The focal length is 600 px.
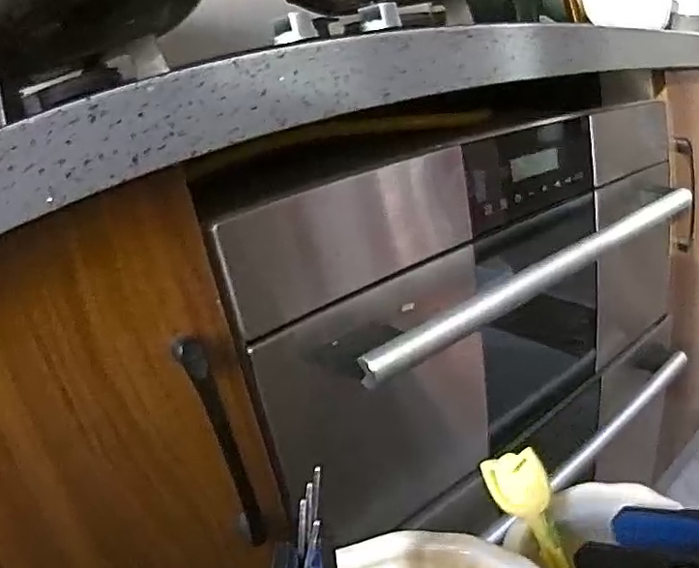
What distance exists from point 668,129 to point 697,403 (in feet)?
1.751

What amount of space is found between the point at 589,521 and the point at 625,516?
2.3 cm

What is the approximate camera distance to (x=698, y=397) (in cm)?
93.2

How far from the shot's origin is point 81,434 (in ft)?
0.949

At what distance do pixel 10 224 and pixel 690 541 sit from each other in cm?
28.7

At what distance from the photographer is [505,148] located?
1.524 feet

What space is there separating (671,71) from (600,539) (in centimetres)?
65.9

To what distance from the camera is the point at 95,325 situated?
0.287 metres

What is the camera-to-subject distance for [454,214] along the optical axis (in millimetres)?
439

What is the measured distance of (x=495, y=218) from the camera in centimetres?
47.1

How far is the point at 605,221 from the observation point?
0.585 meters

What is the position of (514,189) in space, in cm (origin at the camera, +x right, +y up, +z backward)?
(13.6, 8.2, -48.1)

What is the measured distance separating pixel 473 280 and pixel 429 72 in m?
0.174

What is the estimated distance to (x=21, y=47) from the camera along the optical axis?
1.371 feet

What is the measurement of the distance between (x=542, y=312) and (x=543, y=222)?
86 millimetres

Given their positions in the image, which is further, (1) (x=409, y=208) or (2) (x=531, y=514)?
(1) (x=409, y=208)

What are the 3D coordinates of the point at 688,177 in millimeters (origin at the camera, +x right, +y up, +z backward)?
(454, 165, -706)

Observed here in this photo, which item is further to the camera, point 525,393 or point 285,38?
point 525,393

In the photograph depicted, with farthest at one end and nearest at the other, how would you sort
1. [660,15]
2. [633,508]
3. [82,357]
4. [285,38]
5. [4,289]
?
[660,15] → [285,38] → [82,357] → [4,289] → [633,508]

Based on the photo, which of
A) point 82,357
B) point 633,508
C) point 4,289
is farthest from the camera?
point 82,357

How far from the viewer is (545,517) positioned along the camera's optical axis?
0.197 metres

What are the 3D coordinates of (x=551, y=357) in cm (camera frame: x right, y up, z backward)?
(20.1, -6.6, -56.6)
